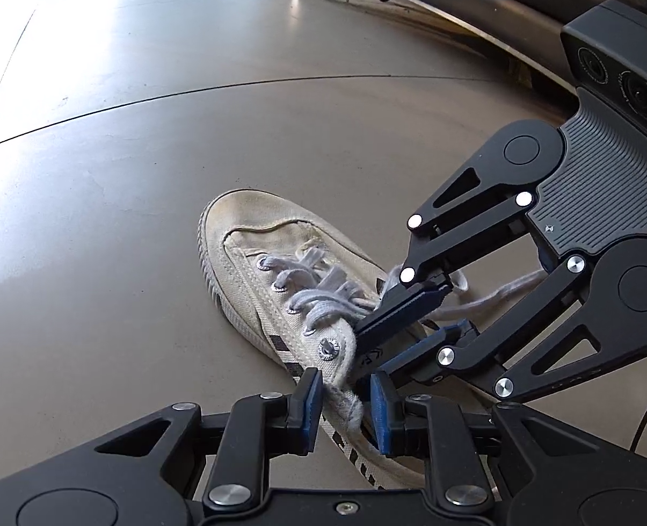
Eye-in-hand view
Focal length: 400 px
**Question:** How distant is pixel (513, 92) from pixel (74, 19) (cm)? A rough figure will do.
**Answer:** roughly 94cm

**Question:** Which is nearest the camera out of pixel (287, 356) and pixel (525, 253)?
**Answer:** pixel (287, 356)

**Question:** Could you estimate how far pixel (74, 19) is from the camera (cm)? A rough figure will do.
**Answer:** roughly 65cm

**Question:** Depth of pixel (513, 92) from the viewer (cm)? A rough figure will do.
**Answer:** roughly 67cm

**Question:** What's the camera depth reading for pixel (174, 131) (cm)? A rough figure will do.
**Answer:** roughly 38cm

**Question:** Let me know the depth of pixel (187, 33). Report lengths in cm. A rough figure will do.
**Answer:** roughly 59cm

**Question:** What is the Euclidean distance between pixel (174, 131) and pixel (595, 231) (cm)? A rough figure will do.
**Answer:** roughly 38cm

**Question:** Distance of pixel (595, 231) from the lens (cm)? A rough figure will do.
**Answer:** roughly 12cm

